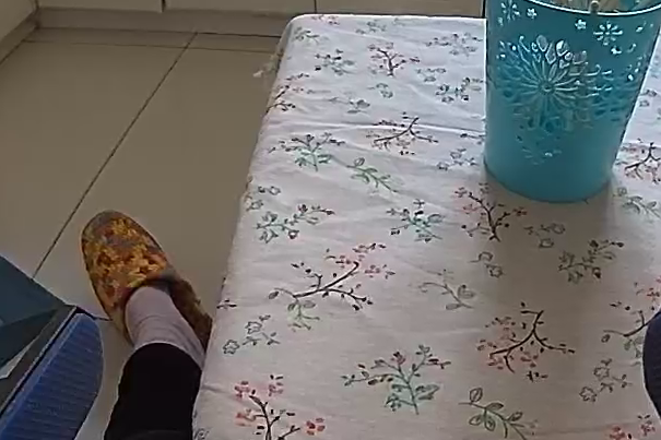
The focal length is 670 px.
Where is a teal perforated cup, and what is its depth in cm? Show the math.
Location: (565, 92)
Edges: (485, 64), (649, 64)
Span in pixels = 649 − 485 = 164 px
True span ≈ 11.0 cm
Depth = focal length × true span / span in pixels = 670 × 11.0 / 164 = 44.9 cm
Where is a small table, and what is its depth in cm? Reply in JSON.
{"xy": [592, 321], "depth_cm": 38.1}
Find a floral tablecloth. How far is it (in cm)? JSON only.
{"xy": [396, 288], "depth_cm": 40.5}
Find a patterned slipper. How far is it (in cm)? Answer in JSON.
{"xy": [139, 266], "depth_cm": 83.7}
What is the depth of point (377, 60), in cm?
63.1
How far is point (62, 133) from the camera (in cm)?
125.2
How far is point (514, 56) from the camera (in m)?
0.42
